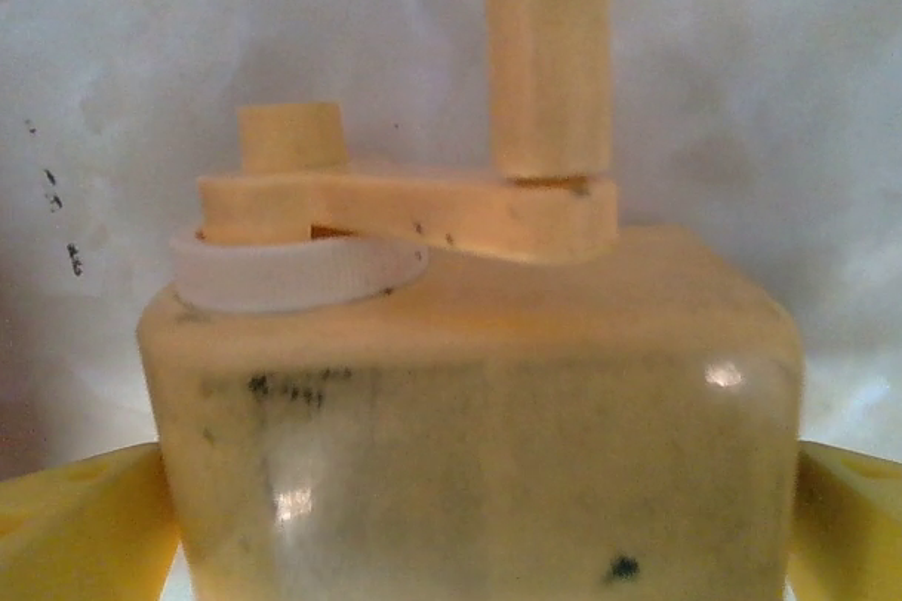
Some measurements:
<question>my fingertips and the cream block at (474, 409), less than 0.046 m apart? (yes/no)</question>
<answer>yes</answer>
